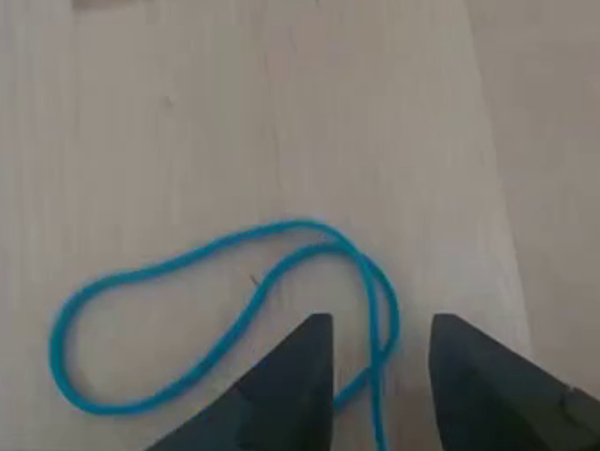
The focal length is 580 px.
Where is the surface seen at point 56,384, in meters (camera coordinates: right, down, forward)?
(-0.053, 0.034, 0.125)

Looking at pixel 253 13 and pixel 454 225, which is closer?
pixel 454 225

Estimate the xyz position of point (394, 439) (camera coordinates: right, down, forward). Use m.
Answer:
(0.019, 0.043, 0.113)

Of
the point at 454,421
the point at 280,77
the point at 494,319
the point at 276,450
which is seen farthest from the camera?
the point at 280,77

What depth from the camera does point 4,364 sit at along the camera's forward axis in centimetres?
12.8

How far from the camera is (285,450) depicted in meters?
0.062

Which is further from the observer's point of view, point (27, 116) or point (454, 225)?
point (27, 116)

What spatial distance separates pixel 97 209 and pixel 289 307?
50 millimetres

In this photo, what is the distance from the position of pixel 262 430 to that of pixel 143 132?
0.302ft

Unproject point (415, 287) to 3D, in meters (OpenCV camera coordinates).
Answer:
(0.024, 0.013, 0.120)

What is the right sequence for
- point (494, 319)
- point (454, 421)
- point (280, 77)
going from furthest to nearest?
point (280, 77), point (494, 319), point (454, 421)

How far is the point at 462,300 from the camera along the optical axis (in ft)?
0.387

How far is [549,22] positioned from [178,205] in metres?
0.093

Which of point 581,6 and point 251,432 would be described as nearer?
point 251,432

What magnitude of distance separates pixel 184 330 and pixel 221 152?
41mm

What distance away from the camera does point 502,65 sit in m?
0.130

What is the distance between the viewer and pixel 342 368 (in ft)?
0.386

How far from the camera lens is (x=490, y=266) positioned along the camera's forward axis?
0.119 m

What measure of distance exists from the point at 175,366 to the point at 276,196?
0.042 metres

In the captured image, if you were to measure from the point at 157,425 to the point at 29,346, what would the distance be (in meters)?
0.034

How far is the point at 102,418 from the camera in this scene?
4.81 inches

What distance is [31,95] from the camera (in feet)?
0.476

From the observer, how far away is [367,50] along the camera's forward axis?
13.6 cm
